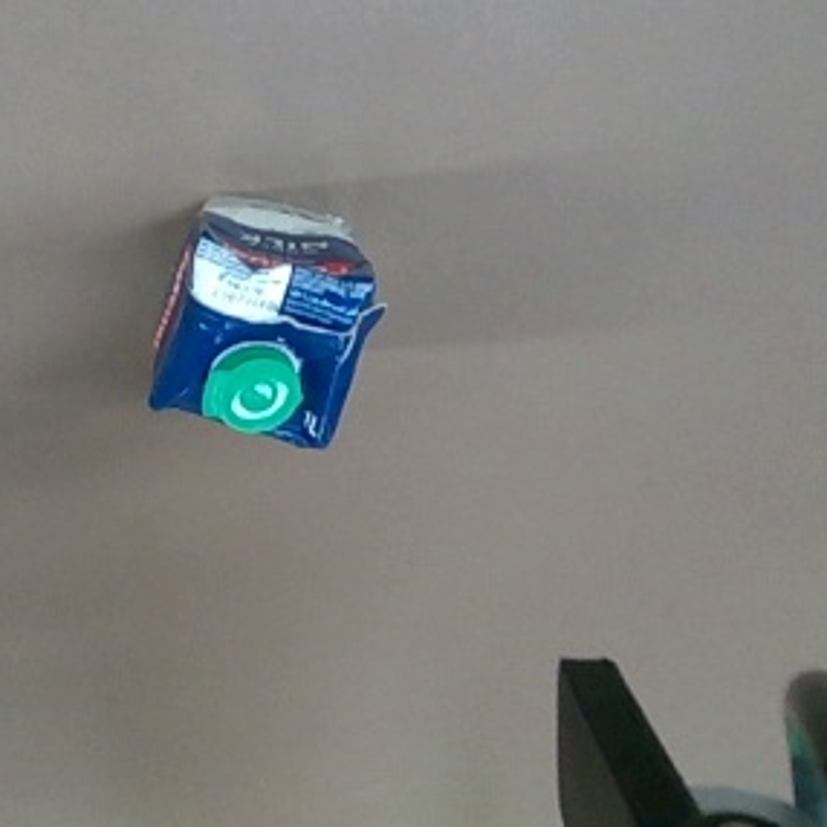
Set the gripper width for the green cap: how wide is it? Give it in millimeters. 32mm.
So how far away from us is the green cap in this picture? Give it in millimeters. 391mm.
